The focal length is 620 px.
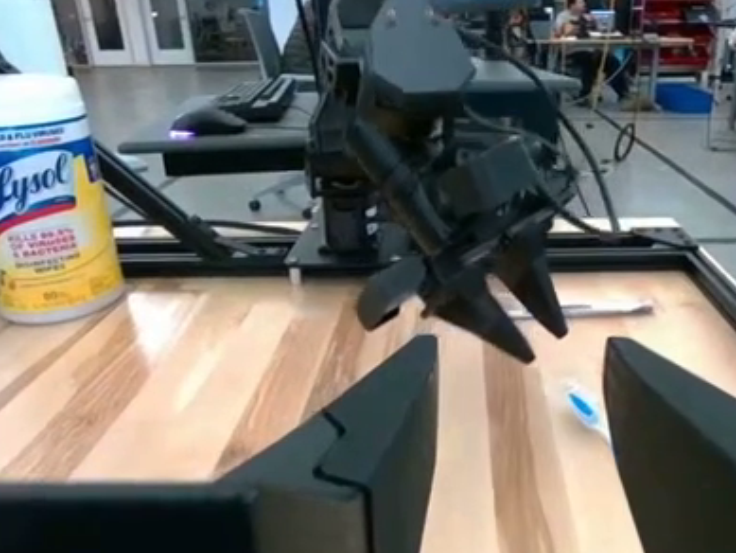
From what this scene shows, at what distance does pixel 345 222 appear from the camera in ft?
2.137

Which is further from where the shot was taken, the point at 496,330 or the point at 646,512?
the point at 496,330

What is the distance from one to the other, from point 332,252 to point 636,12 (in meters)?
5.559

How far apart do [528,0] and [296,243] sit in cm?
50.8

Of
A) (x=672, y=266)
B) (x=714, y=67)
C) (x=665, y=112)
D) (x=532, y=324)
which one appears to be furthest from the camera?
(x=665, y=112)

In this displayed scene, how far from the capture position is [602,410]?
420 millimetres

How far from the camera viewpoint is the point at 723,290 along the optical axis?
537 mm

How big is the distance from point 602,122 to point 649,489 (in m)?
5.684

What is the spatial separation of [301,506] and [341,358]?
47.6cm

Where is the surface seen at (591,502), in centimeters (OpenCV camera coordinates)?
(13.0, 13.2, 34.6)

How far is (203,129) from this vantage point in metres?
1.084

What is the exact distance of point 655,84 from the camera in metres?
5.432

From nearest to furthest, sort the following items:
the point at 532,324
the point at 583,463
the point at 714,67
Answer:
the point at 583,463
the point at 532,324
the point at 714,67

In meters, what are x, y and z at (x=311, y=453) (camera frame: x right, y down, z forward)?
(-0.006, 0.018, 0.067)

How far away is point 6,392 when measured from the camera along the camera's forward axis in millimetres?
513

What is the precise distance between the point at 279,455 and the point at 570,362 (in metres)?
0.451

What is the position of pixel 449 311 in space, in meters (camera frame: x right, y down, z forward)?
(0.055, 0.023, 0.406)

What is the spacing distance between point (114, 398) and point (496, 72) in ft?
3.137

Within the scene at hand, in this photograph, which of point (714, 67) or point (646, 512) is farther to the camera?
point (714, 67)

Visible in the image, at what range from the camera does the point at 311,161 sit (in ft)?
1.990

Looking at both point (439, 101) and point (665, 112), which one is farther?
point (665, 112)

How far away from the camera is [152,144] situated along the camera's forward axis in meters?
1.030

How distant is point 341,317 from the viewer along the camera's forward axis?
0.585m
